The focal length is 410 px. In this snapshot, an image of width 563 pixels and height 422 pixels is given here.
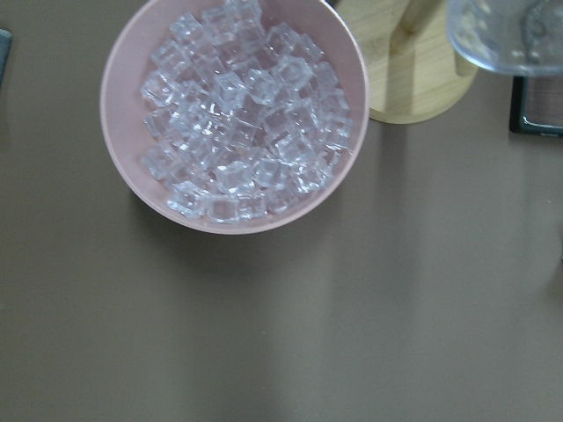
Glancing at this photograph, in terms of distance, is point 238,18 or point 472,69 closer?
point 238,18

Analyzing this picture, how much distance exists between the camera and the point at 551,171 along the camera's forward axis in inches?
15.37

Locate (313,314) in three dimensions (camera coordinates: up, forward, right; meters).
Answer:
(-0.100, 0.388, 0.030)

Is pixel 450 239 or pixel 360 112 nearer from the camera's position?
pixel 360 112

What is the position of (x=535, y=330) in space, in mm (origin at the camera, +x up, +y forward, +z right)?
(-114, 384, 240)

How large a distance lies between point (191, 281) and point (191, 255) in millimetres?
25

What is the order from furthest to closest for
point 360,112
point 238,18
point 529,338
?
point 529,338, point 238,18, point 360,112

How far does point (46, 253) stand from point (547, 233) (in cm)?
48.3

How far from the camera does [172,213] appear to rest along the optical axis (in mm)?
303

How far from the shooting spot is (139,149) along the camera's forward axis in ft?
1.092

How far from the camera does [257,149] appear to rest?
1.134 ft

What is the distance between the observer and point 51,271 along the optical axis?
1.291ft

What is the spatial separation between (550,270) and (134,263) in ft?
1.308

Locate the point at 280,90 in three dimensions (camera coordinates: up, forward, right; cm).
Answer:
(10.1, 34.2, -0.2)

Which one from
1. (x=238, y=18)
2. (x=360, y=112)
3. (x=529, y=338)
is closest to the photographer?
(x=360, y=112)

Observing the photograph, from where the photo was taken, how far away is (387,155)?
394mm

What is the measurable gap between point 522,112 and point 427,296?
0.641ft

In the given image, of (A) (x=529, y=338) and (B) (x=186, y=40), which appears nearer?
(B) (x=186, y=40)

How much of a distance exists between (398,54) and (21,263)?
41.5 centimetres

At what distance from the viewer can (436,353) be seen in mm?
385

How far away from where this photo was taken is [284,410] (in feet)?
1.262

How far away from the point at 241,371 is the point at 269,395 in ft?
0.114

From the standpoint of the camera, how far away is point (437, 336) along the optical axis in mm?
386
